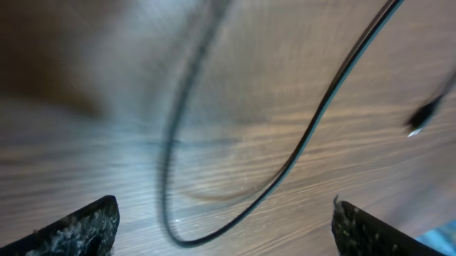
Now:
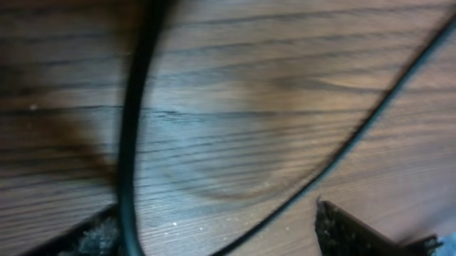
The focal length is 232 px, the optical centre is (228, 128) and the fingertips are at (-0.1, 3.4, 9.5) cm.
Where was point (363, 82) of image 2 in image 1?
[296, 116]
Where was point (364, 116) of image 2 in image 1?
[301, 136]
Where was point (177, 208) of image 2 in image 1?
[179, 207]
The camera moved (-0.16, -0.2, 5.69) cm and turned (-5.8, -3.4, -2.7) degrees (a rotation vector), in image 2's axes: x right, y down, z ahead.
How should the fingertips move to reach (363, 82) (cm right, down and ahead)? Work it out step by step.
Match in image 1: (296, 116)
Lens distortion: small
With the camera's turn undone = (296, 116) rotated by (5.8, 3.4, 2.7) degrees = (313, 95)
Shift in x = 313 - 363 = -50 px
Pixels from centre = 313 - 228 = 85 px
Depth = (focal length × move right - pixels from centre × move ahead) / shift = (232 × (-0.16) - 85 × 5.69) / (-50) = (-37.12 - 483.65) / (-50) = -520.77 / (-50) = 10.4 cm
Right of the camera = (x - centre x) × depth / focal length = (363 - 228) × 10.4 / 232 = 6.1 cm
Down from the camera = (y - centre y) × depth / focal length = (82 - 128) × 10.4 / 232 = -2.1 cm
From the fingertips = (right, down, depth) - fingertips = (6.1, -2.1, 10.4) - (-0.1, 3.4, 9.5) = (6.2, -5.5, 0.9) cm
Between the fingers? no
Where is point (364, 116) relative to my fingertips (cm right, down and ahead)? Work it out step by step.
Match in image 1: (301, 136)
Lens distortion: small
With the camera's turn undone = (301, 136) rotated by (5.8, 3.4, 2.7) degrees = (317, 116)
Shift in x = 317 - 364 = -47 px
Pixels from centre = 317 - 228 = 89 px
Depth = (focal length × move right - pixels from centre × move ahead) / shift = (232 × (-0.16) - 89 × 5.69) / (-47) = (-37.12 - 506.41) / (-47) = -543.53 / (-47) = 11.6 cm
Right of the camera = (x - centre x) × depth / focal length = (364 - 228) × 11.6 / 232 = 6.8 cm
Down from the camera = (y - centre y) × depth / focal length = (116 - 128) × 11.6 / 232 = -0.6 cm
From the fingertips = (right, down, depth) - fingertips = (6.8, -0.6, 11.6) - (-0.1, 3.4, 9.5) = (6.9, -4.0, 2.1) cm
Between the fingers? no
